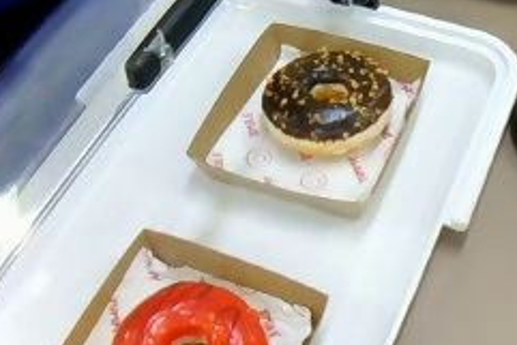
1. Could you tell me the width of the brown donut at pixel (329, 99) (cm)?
9.1 cm.
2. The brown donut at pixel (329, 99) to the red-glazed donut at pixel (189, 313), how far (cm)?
19.3 cm.
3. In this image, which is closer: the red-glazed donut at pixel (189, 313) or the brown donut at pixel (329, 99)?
The red-glazed donut.
